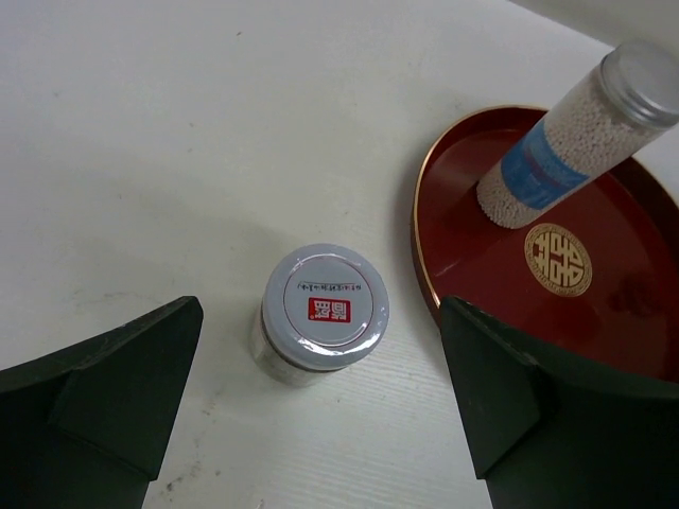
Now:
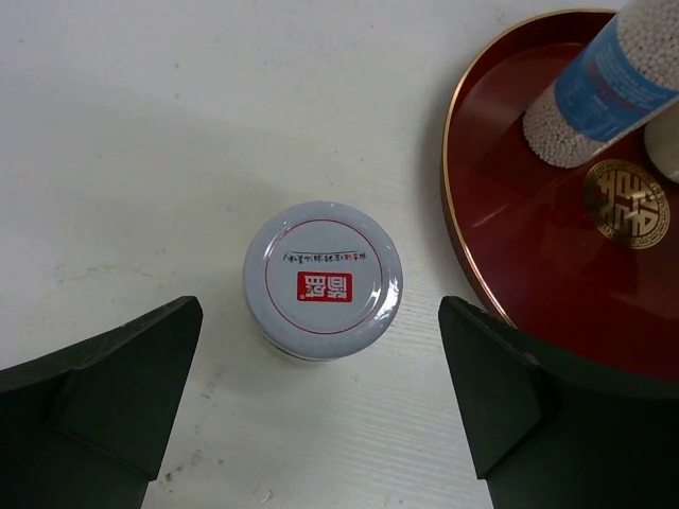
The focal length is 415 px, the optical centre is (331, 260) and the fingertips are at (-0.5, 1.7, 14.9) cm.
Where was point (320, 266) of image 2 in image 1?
[326, 293]
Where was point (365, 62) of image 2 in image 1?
[350, 132]
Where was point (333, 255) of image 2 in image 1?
[336, 285]
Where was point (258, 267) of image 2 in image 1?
[278, 292]
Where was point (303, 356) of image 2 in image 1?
[310, 366]
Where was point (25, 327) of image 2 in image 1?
[42, 344]
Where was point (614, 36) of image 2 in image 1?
[542, 133]
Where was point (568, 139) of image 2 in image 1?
[511, 205]
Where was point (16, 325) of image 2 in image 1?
[34, 342]
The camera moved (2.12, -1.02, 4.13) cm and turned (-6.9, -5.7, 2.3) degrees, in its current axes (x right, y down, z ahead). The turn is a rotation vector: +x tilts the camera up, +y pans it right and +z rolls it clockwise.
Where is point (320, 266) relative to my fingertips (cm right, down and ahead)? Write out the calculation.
Match in image 1: (326, 293)
Lens distortion: small
Without the rotation = (326, 293) rotated by (6.9, 5.7, -2.3) degrees = (368, 242)
Shift in x = 368 − 320 = 48 px
Pixels from centre = 368 − 331 = 37 px
Depth = (focal length × move right − pixels from centre × move ahead) / shift = (415 × 2.12 − 37 × 4.13) / 48 = (879.8 − 152.81) / 48 = 726.99 / 48 = 15.1 cm
Right of the camera = (x − centre x) × depth / focal length = (320 − 331) × 15.1 / 415 = -0.4 cm
Down from the camera = (y − centre y) × depth / focal length = (266 − 260) × 15.1 / 415 = 0.2 cm
From the fingertips = (right, down, depth) − fingertips = (-0.4, 0.2, 15.1) − (-0.5, 1.7, 14.9) = (0.1, -1.5, 0.2) cm
Is that point where the fingertips would close? maybe
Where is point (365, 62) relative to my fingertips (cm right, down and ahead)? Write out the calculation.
Match in image 1: (350, 132)
Lens distortion: small
Without the rotation = (350, 132) rotated by (6.9, 5.7, -2.3) degrees = (387, 72)
Shift in x = 387 − 365 = 22 px
Pixels from centre = 387 − 331 = 56 px
Depth = (focal length × move right − pixels from centre × move ahead) / shift = (415 × 2.12 − 56 × 4.13) / 22 = (879.8 − 231.28) / 22 = 648.52 / 22 = 29.5 cm
Right of the camera = (x − centre x) × depth / focal length = (365 − 331) × 29.5 / 415 = 2.4 cm
Down from the camera = (y − centre y) × depth / focal length = (62 − 260) × 29.5 / 415 = -14.1 cm
From the fingertips = (right, down, depth) − fingertips = (2.4, -14.1, 29.5) − (-0.5, 1.7, 14.9) = (2.9, -15.8, 14.6) cm
Is that point where the fingertips would close? no
